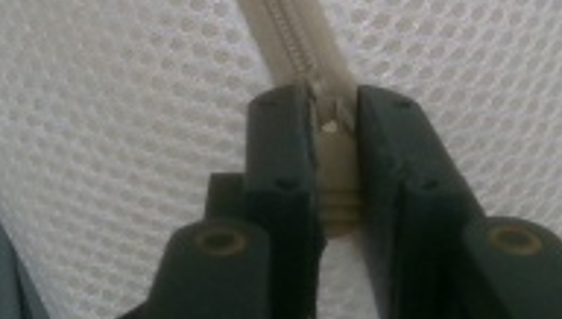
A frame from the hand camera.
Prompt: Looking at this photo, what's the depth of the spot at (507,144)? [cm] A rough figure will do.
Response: 12

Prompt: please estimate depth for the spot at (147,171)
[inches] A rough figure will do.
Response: 4

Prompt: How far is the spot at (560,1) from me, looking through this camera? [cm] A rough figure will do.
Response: 11

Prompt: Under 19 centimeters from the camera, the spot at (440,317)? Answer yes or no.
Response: Yes.

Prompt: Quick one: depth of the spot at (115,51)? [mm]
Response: 99

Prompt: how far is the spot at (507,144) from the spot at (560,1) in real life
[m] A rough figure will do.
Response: 0.03

